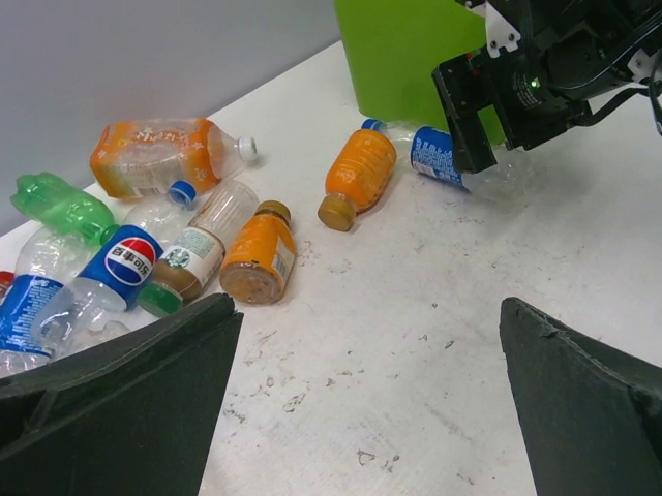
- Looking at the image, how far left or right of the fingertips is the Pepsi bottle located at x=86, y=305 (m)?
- 0.291 meters to the left
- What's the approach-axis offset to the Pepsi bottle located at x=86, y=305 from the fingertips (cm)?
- approx. 15.5 centimeters
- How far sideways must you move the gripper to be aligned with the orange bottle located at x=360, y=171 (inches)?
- 0.9 inches to the left
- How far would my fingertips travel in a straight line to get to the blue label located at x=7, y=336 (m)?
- approx. 0.446 meters
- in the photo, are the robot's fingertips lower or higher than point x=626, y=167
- lower
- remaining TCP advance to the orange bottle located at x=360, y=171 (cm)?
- approx. 30.6 centimeters
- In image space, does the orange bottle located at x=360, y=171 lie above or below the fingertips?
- above
